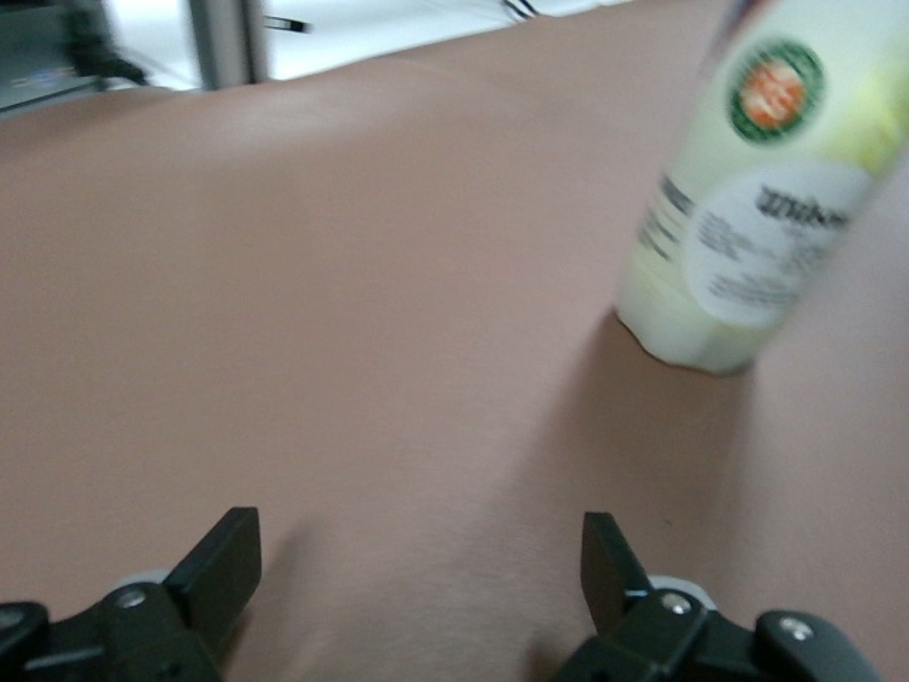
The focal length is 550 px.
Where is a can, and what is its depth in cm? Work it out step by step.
Pixel: (752, 213)
Opposite edges: (683, 139), (858, 211)
Apparent span = √((858 − 683)² + (211 − 139)²) = 189 px
Physical span ≈ 6.5 cm
Distance = focal length × physical span / apparent span = 550 × 6.5 / 189 = 18.9 cm
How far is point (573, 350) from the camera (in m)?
0.25
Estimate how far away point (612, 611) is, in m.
0.12
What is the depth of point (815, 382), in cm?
25.4
